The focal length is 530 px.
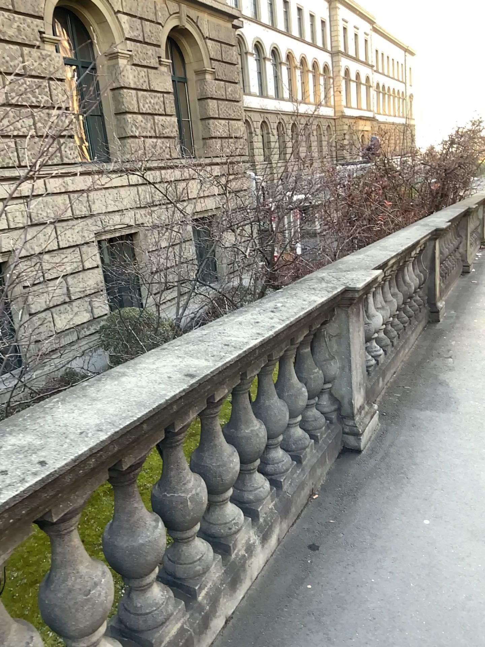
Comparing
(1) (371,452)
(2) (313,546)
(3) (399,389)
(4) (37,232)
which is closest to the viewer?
(4) (37,232)

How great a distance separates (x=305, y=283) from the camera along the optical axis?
298 centimetres

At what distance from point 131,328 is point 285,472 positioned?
106 centimetres

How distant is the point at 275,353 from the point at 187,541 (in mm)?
910

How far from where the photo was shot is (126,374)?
5.45 feet

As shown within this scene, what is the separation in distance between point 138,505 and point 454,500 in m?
1.76

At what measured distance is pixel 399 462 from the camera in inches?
121

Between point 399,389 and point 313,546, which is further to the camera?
point 399,389

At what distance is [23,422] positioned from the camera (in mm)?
1346

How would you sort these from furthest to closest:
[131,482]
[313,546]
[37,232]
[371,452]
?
1. [371,452]
2. [313,546]
3. [37,232]
4. [131,482]

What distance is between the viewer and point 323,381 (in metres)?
3.15

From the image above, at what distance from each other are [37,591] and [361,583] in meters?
1.32

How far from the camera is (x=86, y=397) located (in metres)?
1.49

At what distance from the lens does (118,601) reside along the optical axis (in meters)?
1.79

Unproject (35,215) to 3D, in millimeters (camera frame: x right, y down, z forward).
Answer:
(-750, -370, 1947)

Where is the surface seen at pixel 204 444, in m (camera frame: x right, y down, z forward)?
(-0.14, 0.49, 2.06)

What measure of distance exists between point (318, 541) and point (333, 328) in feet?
4.07

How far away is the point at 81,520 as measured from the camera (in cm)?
214

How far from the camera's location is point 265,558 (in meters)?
2.33

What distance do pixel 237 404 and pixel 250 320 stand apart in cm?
35

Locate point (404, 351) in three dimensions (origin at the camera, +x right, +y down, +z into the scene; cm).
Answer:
(150, 32, 491)

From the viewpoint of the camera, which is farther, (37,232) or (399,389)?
(399,389)

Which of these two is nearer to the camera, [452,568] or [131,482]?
[131,482]
